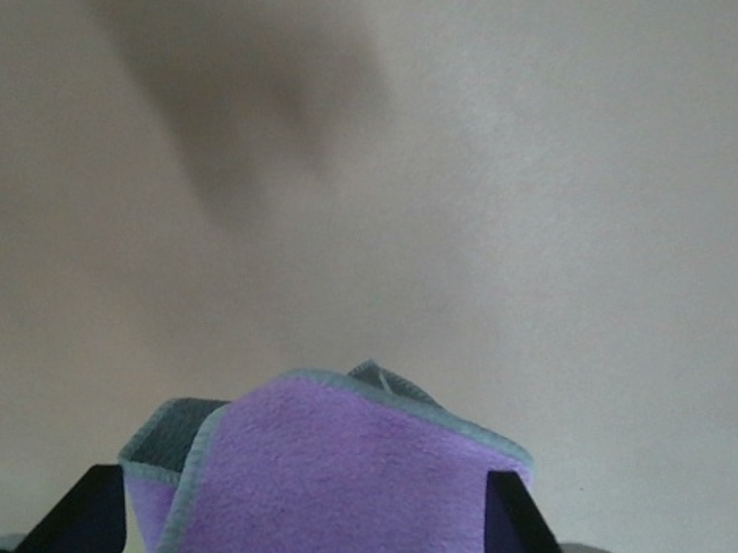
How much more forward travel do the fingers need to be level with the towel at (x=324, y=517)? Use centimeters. 2.0 centimeters
